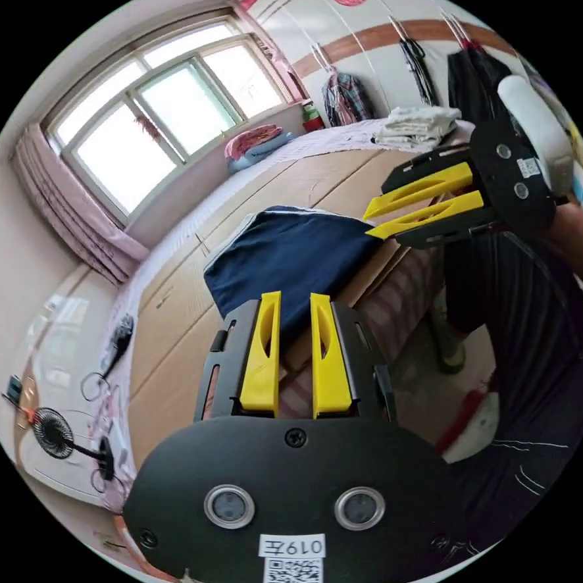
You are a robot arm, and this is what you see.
Find the distance between the surface at <274, 261> and the camera.
Around 46.8 centimeters.
What's the camera's distance to the surface at <329, 170>?
About 72.8 centimeters.
Work out how far the surface at <293, 195> is from the camera's viewpoint.
About 72.2 centimeters.
From this vantage point, how far off is the surface at <140, 186>?
Depth: 189.9 centimeters.
Estimate how far from the lens the surface at <318, 172> is.
Roughly 77.4 centimeters from the viewpoint.
